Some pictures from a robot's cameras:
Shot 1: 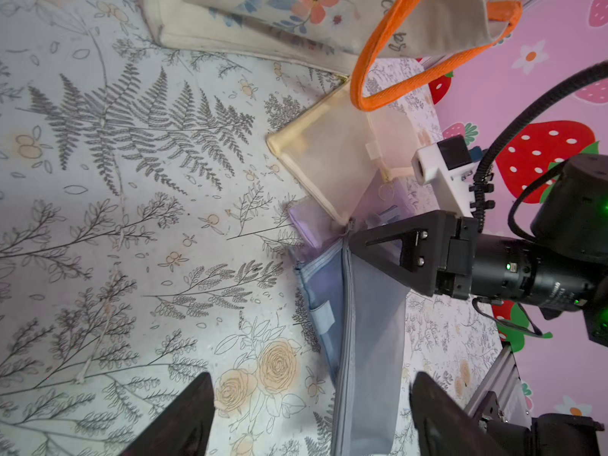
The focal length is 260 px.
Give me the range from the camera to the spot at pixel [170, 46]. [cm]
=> 22.5 cm.
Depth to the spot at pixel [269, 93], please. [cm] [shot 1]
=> About 29.0 cm from the camera.
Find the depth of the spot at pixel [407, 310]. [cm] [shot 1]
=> 34.7 cm from the camera.
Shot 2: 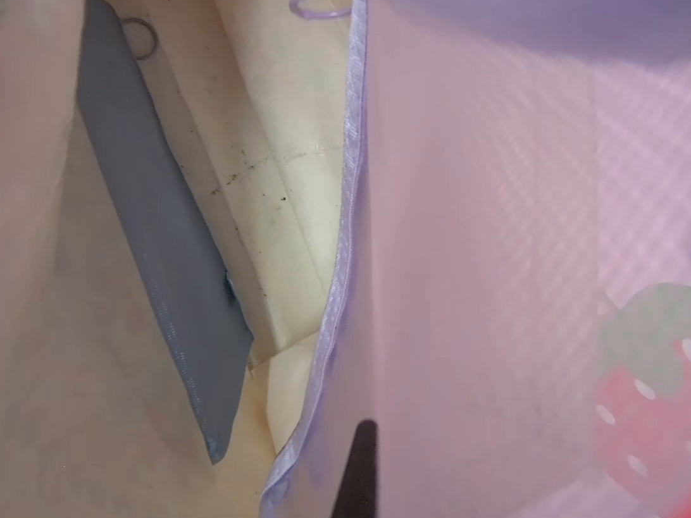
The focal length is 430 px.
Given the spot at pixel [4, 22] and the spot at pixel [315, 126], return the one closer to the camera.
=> The spot at pixel [4, 22] is closer.
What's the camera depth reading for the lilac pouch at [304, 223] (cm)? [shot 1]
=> Its depth is about 27.0 cm.
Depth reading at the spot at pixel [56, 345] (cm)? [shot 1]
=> The camera is 14.2 cm from the spot at pixel [56, 345].
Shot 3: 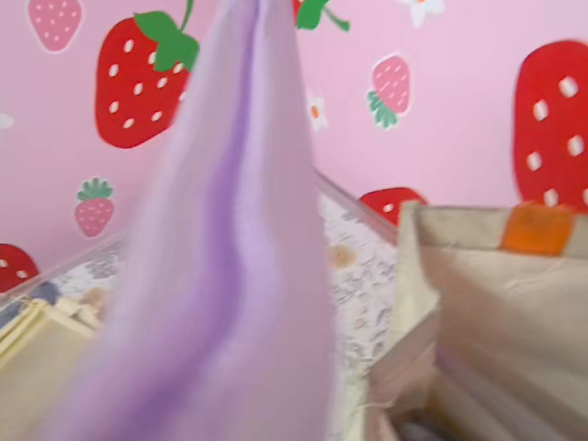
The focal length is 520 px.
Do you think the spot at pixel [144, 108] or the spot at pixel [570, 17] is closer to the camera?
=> That's the spot at pixel [570, 17].
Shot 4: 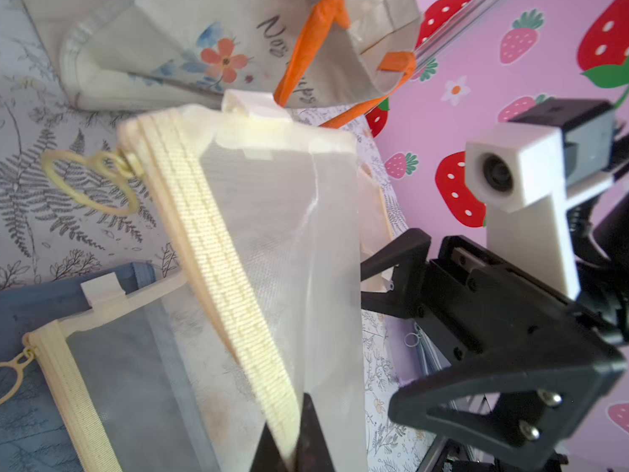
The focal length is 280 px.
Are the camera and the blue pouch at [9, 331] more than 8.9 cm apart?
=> Yes
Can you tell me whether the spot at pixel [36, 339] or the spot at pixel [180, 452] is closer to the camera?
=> Should be the spot at pixel [36, 339].
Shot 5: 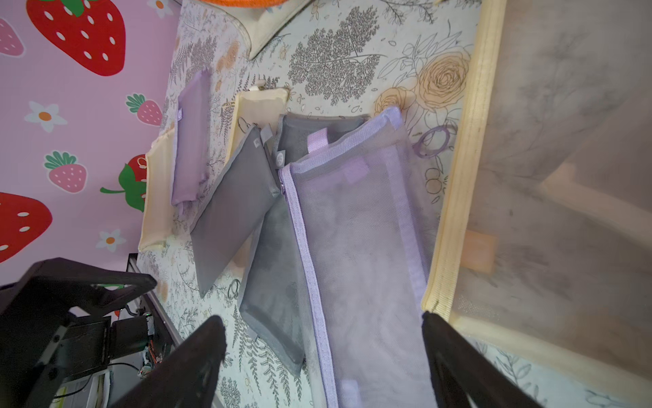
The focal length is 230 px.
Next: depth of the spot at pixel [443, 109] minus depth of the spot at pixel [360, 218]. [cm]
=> Depth difference is -3.3 cm.
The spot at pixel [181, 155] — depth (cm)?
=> It's about 44.9 cm away.
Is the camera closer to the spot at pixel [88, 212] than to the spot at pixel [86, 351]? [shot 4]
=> No
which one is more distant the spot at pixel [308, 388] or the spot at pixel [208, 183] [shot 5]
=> The spot at pixel [208, 183] sits farther back.
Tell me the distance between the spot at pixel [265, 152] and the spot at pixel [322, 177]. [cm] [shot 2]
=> Roughly 5.1 cm in a straight line.
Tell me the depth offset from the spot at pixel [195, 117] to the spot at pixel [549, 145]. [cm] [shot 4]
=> Around 5.6 cm deeper.
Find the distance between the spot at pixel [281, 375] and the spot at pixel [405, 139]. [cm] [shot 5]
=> 24.7 cm or so.
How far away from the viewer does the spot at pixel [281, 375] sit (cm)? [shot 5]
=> Looks like 23.9 cm.
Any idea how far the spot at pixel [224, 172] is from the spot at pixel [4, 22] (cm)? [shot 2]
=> 22.5 cm or so.
